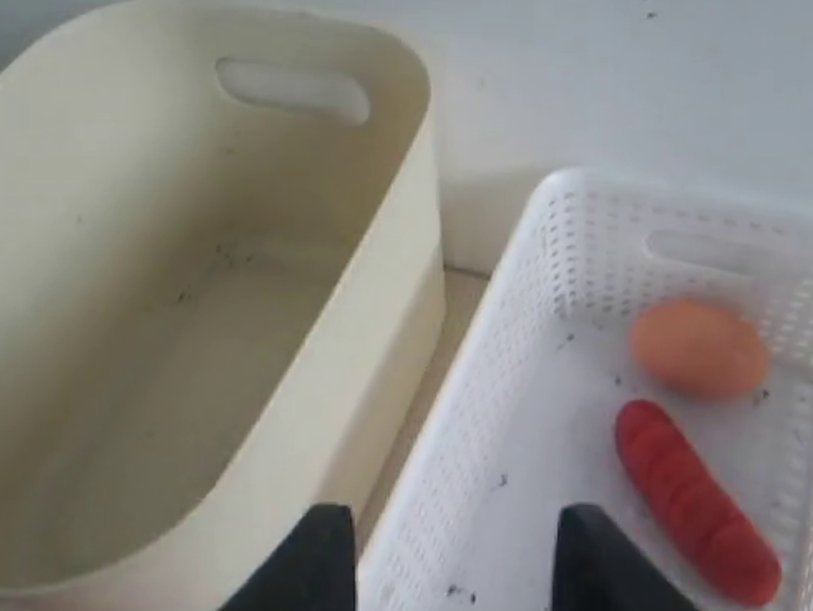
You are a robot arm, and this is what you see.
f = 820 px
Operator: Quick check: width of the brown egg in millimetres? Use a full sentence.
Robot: The physical width of the brown egg comes out to 41 mm.
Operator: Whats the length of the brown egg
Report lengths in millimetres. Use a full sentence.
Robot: From one end to the other, the brown egg is roughly 59 mm.
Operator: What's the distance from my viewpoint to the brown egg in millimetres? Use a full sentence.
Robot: The distance between the lens and the brown egg is 348 mm.
